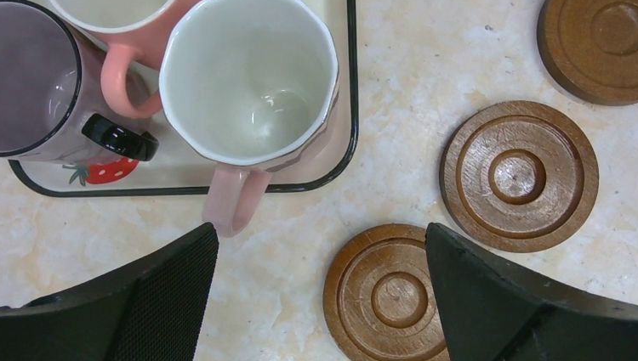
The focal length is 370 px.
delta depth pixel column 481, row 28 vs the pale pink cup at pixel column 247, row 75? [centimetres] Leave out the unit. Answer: 4.3
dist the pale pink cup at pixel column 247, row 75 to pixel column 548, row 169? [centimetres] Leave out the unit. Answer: 22.0
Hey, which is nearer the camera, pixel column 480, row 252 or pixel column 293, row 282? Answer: pixel column 480, row 252
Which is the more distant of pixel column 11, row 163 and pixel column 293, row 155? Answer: pixel column 11, row 163
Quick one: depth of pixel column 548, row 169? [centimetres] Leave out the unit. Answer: 26.2
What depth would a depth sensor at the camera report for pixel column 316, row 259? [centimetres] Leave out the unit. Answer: 27.6
